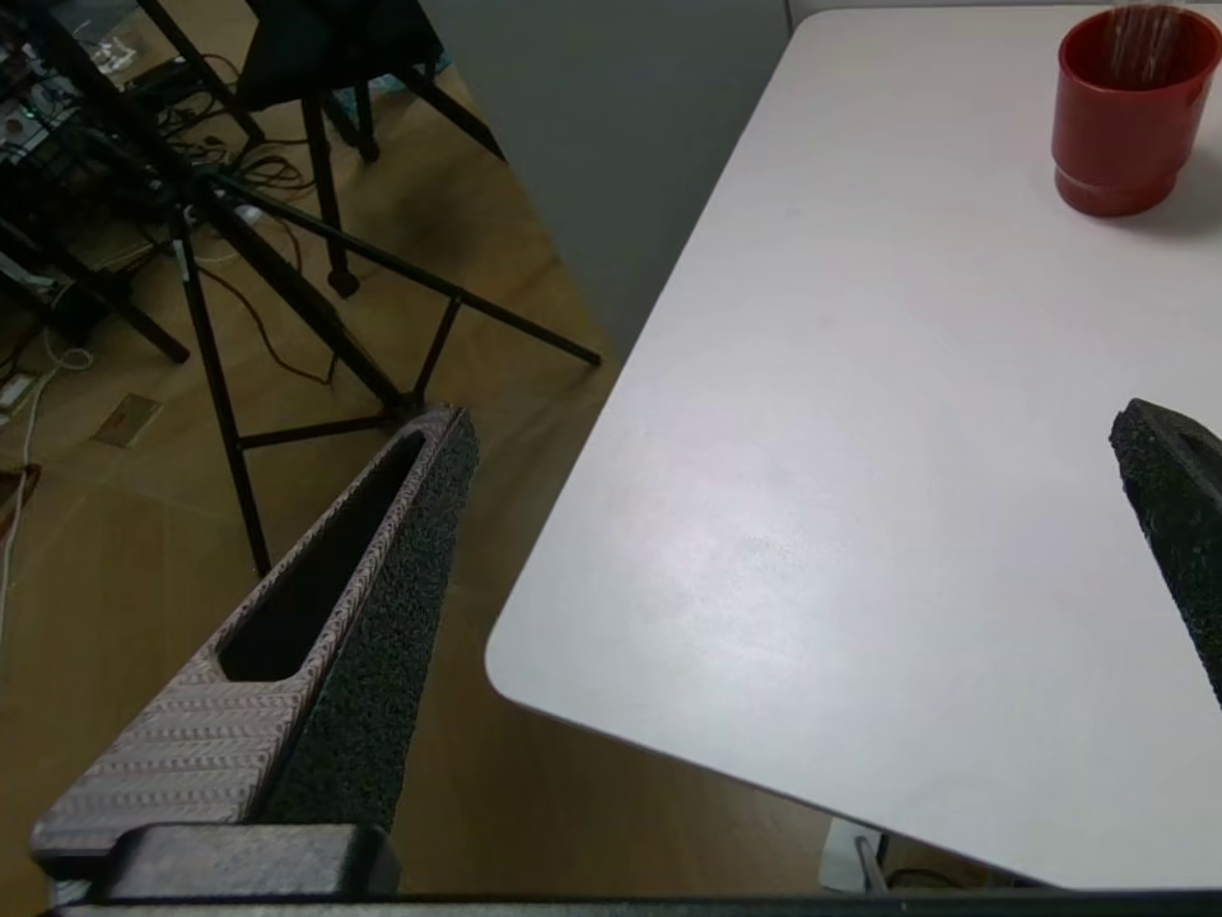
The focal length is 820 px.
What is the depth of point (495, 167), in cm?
216.4
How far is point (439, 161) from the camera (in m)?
2.235
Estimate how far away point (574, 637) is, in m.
0.432
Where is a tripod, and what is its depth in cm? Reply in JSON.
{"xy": [203, 195], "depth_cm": 114.9}
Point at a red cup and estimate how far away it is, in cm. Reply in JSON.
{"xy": [1125, 129], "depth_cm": 43.9}
